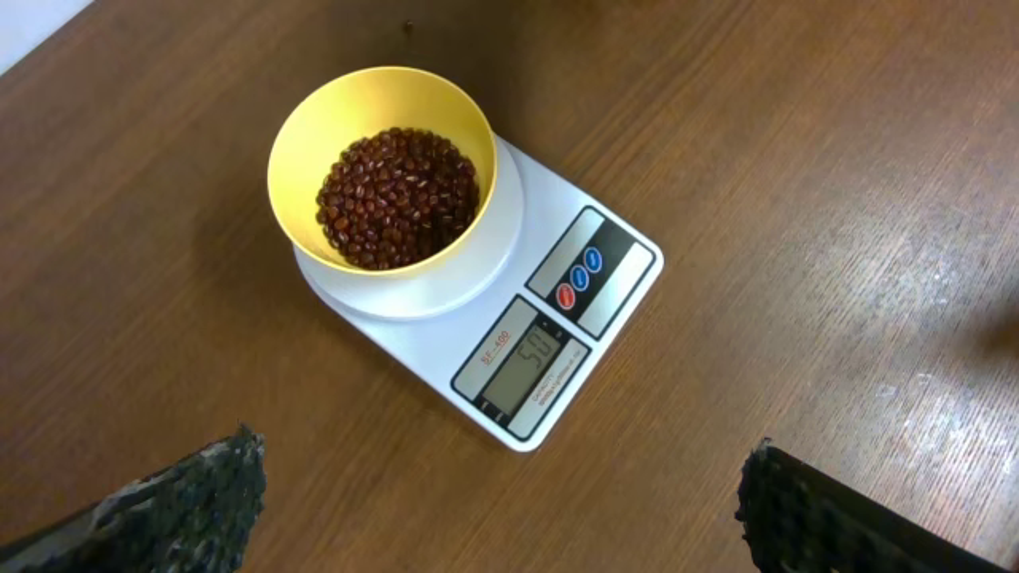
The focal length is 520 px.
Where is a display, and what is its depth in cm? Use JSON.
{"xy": [535, 350], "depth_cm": 30.6}
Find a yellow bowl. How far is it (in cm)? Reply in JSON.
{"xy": [384, 97], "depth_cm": 29.8}
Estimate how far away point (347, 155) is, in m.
0.311
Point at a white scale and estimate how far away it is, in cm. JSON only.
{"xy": [500, 325], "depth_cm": 30.8}
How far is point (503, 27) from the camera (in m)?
0.397
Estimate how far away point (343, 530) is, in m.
0.296
